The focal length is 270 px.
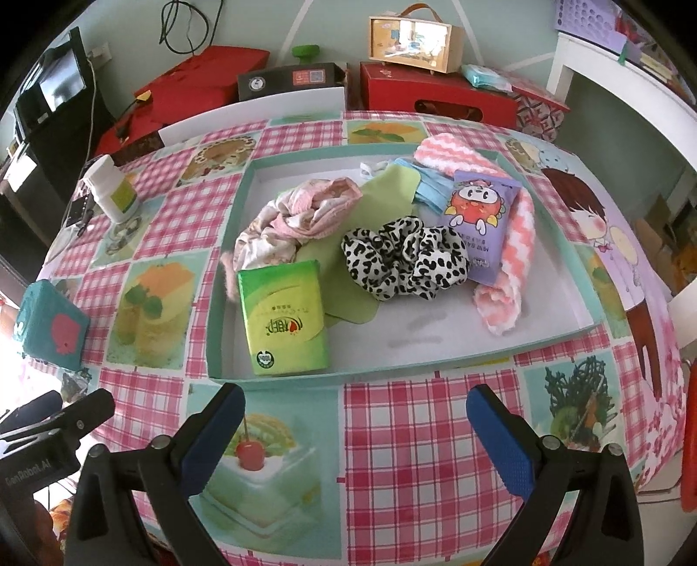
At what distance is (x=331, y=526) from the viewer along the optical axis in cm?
12.3

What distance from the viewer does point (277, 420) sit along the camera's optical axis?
0.519 feet

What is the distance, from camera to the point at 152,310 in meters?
0.20

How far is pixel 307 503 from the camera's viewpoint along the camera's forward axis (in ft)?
0.43

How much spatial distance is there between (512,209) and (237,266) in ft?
0.70

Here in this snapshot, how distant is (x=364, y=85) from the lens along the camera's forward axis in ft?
1.38

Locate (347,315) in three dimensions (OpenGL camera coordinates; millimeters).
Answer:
(-4, -6, -188)

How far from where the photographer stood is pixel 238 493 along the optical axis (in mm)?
131

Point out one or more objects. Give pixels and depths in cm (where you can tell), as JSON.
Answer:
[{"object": "green cloth", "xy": [384, 192], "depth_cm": 22.1}, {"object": "blue mask", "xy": [429, 187], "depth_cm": 22.4}, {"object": "green tissue pack", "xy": [283, 318], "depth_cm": 14.7}, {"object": "wooden case", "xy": [414, 44]}, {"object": "leopard-print scrunchie", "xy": [405, 257], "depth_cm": 17.8}, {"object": "pink zigzag towel", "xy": [510, 261], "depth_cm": 17.0}]

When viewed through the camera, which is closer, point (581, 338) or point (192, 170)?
point (581, 338)

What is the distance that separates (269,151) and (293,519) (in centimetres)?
40.1

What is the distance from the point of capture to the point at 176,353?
182mm

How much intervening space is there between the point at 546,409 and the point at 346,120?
44.1 centimetres

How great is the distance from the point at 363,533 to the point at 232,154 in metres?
0.45

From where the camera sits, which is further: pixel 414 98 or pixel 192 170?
pixel 414 98

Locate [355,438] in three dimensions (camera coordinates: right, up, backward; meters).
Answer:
(0.001, -0.082, -0.152)

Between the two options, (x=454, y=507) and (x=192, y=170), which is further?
(x=192, y=170)

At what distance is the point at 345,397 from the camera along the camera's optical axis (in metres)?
0.17
